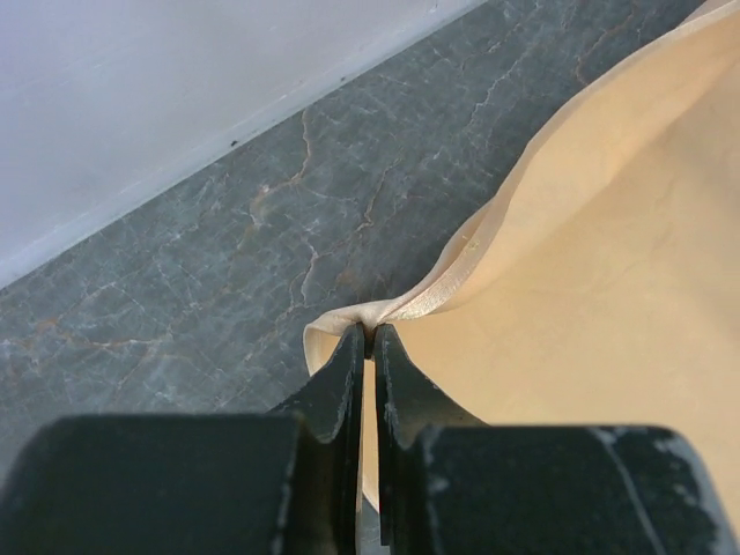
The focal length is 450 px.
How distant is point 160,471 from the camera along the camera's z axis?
0.031 meters

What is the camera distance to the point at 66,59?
0.233 metres

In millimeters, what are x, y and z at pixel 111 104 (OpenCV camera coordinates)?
(-159, -105, 269)

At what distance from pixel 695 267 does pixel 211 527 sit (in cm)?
40.7

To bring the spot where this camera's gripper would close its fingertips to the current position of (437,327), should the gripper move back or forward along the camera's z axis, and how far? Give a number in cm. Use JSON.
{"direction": "forward", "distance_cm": 17.4}

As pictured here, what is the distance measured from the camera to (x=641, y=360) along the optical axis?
0.324 m

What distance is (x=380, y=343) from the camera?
12.6 cm

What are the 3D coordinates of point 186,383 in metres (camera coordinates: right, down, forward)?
(-0.128, 0.070, 0.303)

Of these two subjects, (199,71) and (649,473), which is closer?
(649,473)

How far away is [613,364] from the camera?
32.3cm

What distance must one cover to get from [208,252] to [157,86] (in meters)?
0.113

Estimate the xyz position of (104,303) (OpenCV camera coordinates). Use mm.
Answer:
(-190, 17, 314)

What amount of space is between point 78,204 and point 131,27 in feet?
0.445

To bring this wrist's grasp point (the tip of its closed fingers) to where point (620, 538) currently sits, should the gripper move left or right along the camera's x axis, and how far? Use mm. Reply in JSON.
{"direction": "right", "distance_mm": 17}

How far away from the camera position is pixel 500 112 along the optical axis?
373 mm

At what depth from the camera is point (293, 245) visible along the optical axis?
33.3 centimetres

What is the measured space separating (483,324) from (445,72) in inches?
8.48

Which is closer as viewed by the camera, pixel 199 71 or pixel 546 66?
pixel 199 71

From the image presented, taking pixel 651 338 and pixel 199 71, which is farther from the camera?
pixel 651 338

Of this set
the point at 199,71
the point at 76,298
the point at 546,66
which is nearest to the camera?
the point at 199,71

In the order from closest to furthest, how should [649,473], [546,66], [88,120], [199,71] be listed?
1. [649,473]
2. [88,120]
3. [199,71]
4. [546,66]

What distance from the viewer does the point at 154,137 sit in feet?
1.018

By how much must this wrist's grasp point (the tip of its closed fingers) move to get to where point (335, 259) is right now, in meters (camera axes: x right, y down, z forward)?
(-0.028, -0.033, 0.182)

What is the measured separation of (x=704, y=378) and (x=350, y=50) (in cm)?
36.7

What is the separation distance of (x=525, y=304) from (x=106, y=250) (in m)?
0.307

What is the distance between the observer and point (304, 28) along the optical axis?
1.039ft

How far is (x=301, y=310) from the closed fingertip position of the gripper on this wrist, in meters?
0.179
